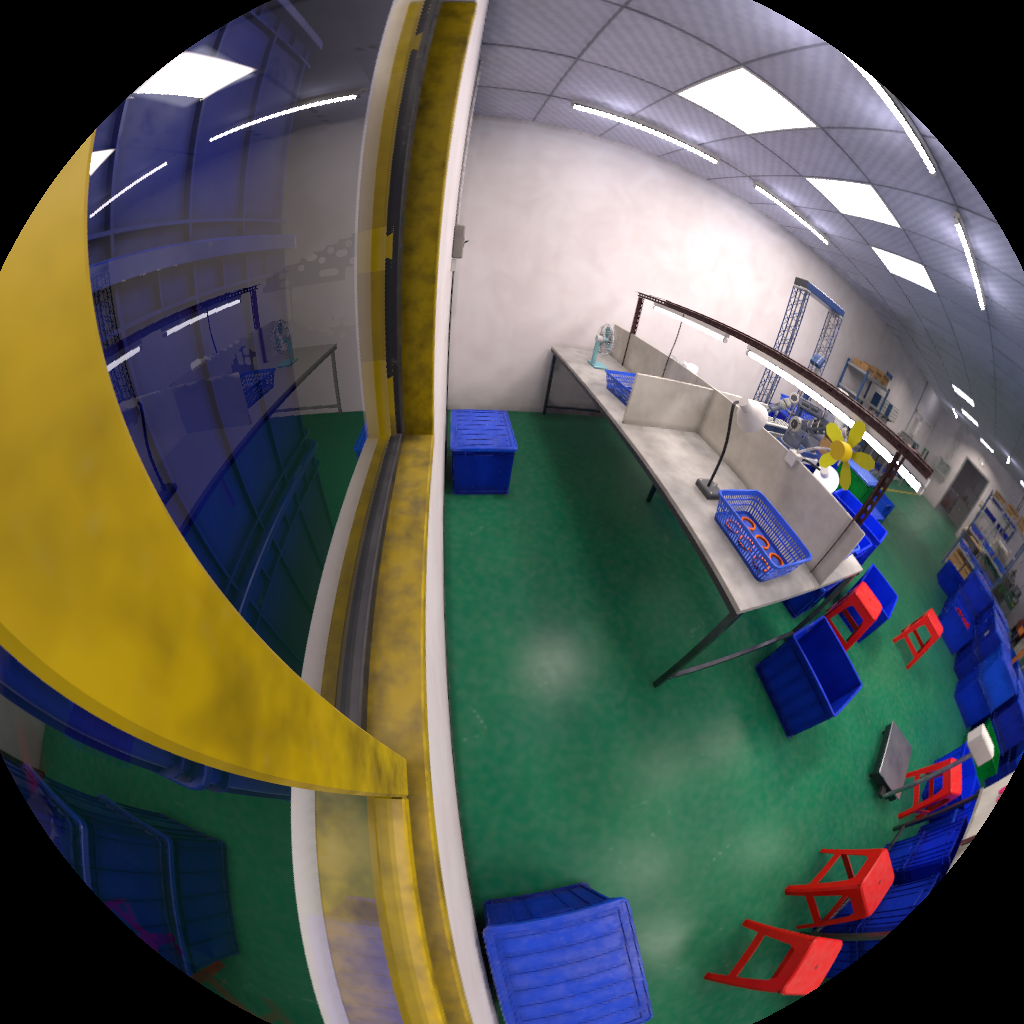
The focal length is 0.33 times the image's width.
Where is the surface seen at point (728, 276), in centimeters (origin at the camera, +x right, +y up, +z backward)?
(223.0, 242.6, -241.8)

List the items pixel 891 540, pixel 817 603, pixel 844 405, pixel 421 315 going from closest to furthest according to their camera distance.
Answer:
pixel 421 315
pixel 844 405
pixel 817 603
pixel 891 540

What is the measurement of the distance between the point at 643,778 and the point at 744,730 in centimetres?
63.3

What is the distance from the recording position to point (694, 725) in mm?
1236

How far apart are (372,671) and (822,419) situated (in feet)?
7.68

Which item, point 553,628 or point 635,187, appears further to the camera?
point 635,187

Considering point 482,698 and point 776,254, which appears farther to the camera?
point 776,254

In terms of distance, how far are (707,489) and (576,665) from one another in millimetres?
997

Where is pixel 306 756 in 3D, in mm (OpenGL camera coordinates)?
(-62, -74, -71)

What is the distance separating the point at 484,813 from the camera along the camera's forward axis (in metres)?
0.93

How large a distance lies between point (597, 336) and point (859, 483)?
2.96m

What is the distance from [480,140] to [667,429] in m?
2.69

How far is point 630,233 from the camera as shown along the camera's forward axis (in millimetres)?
2167

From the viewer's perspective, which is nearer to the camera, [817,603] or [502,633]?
[502,633]

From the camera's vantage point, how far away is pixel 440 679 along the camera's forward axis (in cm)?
81.5

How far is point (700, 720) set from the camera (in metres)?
1.25

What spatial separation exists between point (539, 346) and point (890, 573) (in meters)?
4.83

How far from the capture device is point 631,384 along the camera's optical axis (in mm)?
2210

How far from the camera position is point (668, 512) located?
240.1 centimetres

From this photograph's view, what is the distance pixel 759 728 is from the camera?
118.5 cm

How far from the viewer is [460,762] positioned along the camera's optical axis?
3.549ft

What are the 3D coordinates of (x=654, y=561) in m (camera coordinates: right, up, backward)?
(0.900, -0.313, -2.012)

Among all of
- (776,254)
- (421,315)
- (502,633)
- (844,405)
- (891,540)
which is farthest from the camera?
(891,540)
